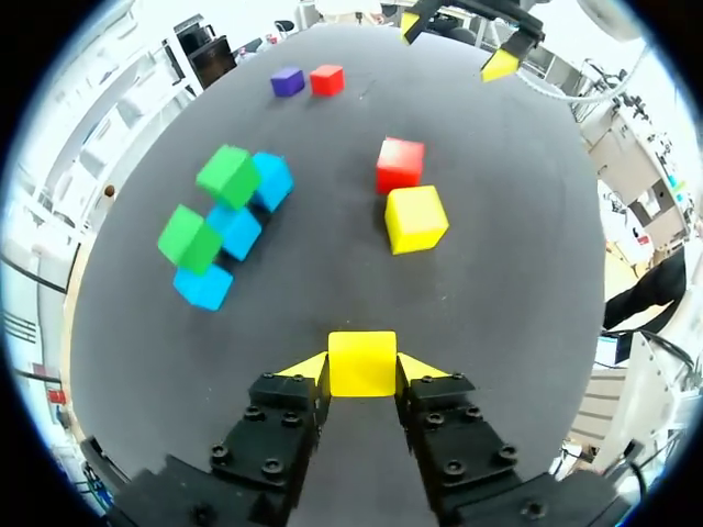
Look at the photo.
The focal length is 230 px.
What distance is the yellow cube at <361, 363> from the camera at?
10.1cm
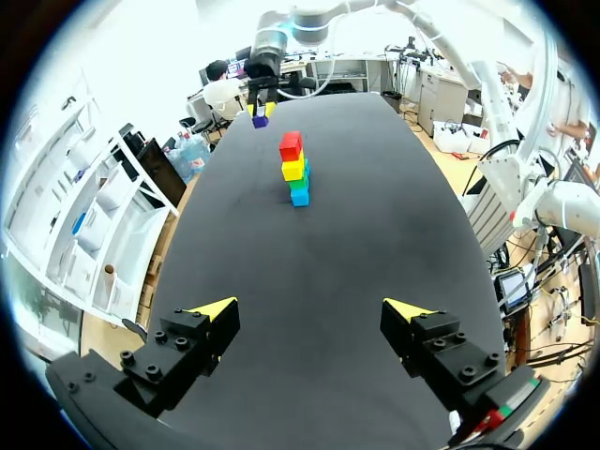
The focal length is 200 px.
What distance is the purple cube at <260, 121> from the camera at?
41.6cm
